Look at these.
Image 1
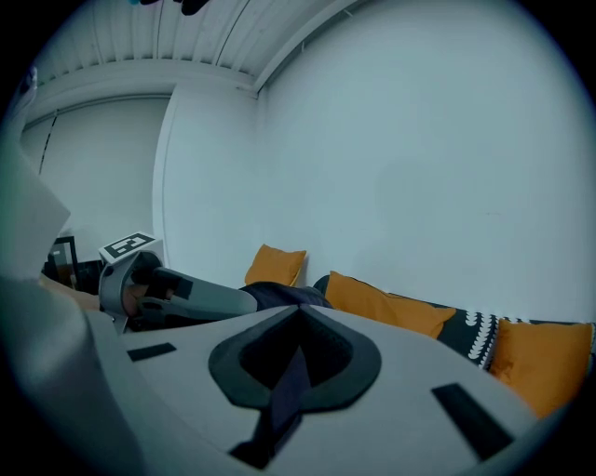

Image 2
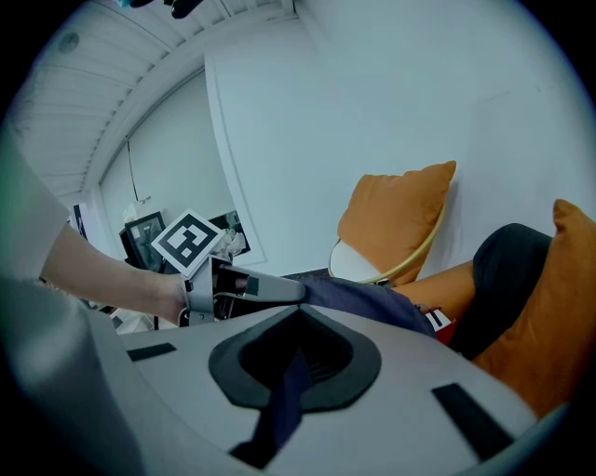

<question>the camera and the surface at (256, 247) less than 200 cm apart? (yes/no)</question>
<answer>yes</answer>
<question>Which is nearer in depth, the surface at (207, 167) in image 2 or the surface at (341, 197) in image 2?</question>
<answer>the surface at (341, 197) in image 2</answer>
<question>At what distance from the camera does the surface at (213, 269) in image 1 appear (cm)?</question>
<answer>~122.6 cm</answer>
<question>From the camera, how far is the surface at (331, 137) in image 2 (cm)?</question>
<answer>~83.8 cm</answer>
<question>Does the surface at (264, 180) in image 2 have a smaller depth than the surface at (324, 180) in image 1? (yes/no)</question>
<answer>no</answer>
